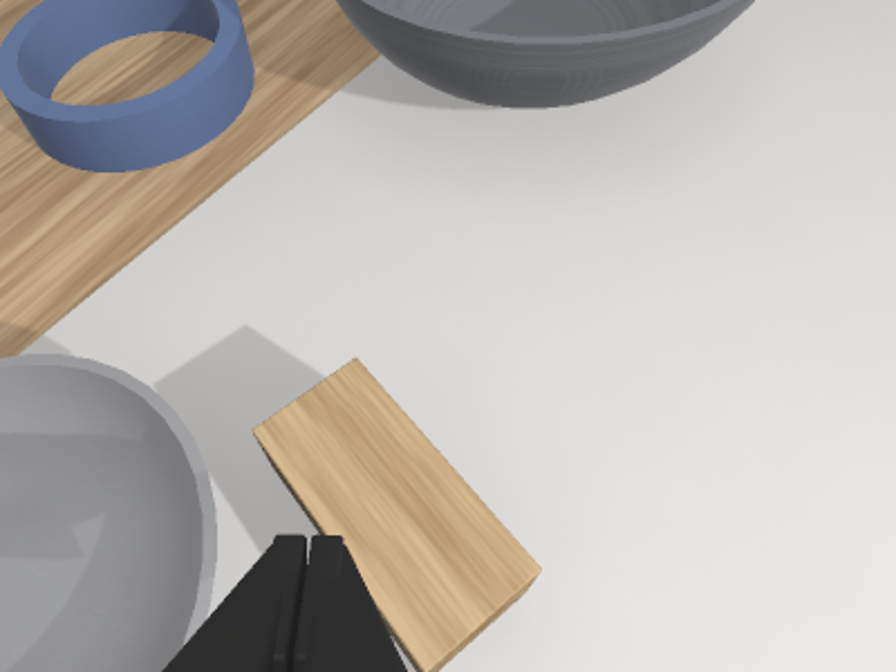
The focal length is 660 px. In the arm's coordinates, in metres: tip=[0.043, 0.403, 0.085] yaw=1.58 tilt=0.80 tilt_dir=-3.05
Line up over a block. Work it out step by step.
Block: pixel (397, 516)
Spot straight below the gripper: (336, 605)
Error right in the image ≈ 0.015 m
Error up in the image ≈ 0.013 m
Image right, in the arm's axes = (cos(yaw), sin(yaw)) = (cos(1.58), sin(1.58)) = (-0.009, 1.000)
Image up, in the arm's axes = (-sin(yaw), cos(yaw)) = (-1.000, -0.009)
Move = error right × image right + error up × image up = 0.015 × (-0.009, 1.000) + 0.013 × (-1.000, -0.009) = (-0.013, 0.015) m
Target = tip + move = (0.043, 0.403) + (-0.013, 0.015) = (0.030, 0.418) m
Distance to move = √((-0.013)² + 0.015²) = 0.01985 m
Lined up to begin with (within 0.02 m)? 0.01985 < 0.02, so yes
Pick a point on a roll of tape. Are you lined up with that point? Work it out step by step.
Roll of tape: pixel (117, 19)
Spot straight below the gripper: (336, 605)
Error right in the image ≈ -0.100 m
Error up in the image ≈ 0.228 m
Image right, in the arm's axes = (cos(yaw), sin(yaw)) = (cos(1.58), sin(1.58)) = (-0.009, 1.000)
Image up, in the arm's axes = (-sin(yaw), cos(yaw)) = (-1.000, -0.009)
Move = error right × image right + error up × image up = -0.100 × (-0.009, 1.000) + 0.228 × (-1.000, -0.009) = (-0.227, -0.102) m
Target = tip + move = (0.043, 0.403) + (-0.227, -0.102) = (-0.184, 0.301) m
Distance to move = √((-0.227)² + (-0.102)²) = 0.249 m
Lined up (within 0.02 m)? 0.249 ≥ 0.02, so no
